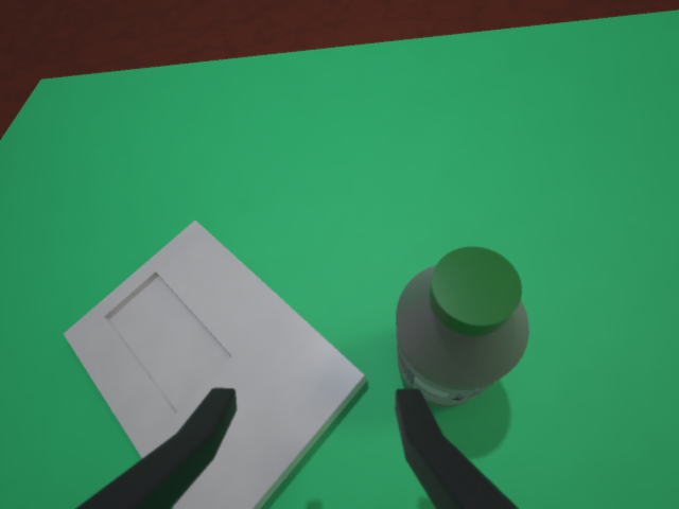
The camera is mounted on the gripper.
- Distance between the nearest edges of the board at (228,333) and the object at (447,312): 2.2 centimetres
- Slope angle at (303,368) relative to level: 0°
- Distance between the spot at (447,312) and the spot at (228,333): 17.3 centimetres
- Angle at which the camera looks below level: 61°
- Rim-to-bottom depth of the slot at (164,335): 0.5 centimetres
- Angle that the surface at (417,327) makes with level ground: 59°
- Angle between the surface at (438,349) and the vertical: 31°
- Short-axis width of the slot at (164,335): 4.8 centimetres
